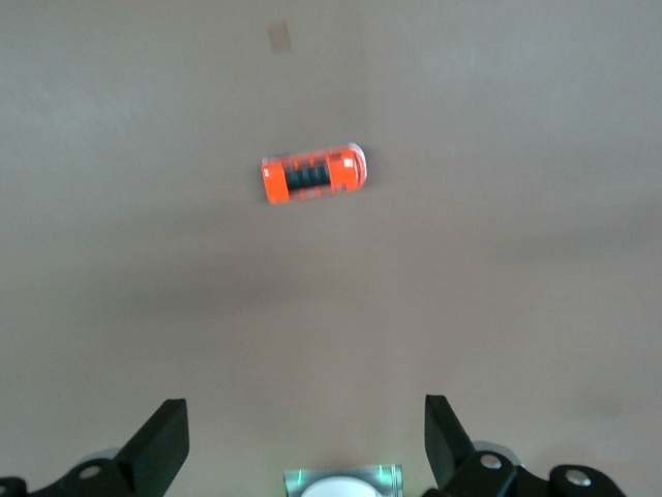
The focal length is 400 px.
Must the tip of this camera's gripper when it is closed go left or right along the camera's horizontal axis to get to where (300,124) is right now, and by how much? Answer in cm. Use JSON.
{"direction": "left", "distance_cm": 3.0}

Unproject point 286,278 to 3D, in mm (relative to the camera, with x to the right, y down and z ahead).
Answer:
(-65, 34, 546)

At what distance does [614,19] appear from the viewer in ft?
1.450

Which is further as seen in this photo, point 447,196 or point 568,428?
point 568,428

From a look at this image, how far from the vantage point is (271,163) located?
1.496ft

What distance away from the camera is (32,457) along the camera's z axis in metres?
0.651

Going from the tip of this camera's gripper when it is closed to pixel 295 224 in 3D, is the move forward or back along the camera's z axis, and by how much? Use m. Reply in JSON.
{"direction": "forward", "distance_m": 0.358}

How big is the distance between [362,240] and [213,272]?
20.6cm

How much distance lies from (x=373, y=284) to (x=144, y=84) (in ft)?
1.235

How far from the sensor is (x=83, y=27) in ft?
1.479

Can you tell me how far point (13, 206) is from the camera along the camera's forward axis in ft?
1.697

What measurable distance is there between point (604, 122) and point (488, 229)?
0.181 metres

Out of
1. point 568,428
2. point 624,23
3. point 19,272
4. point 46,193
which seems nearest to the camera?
point 624,23

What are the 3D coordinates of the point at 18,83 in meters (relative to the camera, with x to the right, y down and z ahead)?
(-0.373, -0.200, 0.470)

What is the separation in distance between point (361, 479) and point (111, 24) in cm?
73.1

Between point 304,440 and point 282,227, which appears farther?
point 304,440

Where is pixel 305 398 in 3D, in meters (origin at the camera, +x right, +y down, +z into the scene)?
(-0.043, 0.220, 0.608)

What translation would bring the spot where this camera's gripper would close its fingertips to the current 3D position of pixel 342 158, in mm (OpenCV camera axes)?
(20, -167, 284)

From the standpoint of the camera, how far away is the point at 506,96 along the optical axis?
46.9cm

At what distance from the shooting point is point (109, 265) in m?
0.542

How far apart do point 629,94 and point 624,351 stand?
35.3cm

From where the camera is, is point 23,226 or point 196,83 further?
point 23,226

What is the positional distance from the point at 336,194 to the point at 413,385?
12.17 inches

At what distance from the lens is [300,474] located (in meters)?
0.658

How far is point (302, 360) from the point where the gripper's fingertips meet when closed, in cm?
43.5

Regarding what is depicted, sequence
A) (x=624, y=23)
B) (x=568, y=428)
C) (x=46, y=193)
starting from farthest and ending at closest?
(x=568, y=428)
(x=46, y=193)
(x=624, y=23)

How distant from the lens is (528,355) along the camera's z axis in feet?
1.900
